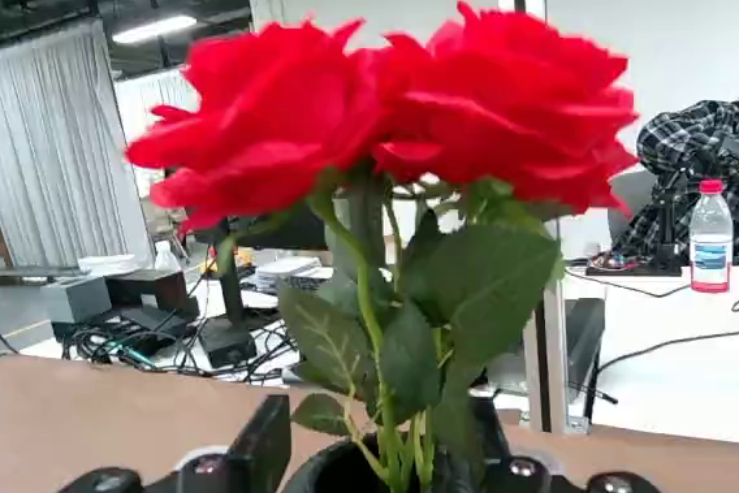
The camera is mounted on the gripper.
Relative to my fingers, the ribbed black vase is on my left.
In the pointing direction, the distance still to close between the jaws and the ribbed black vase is 9.0 centimetres.
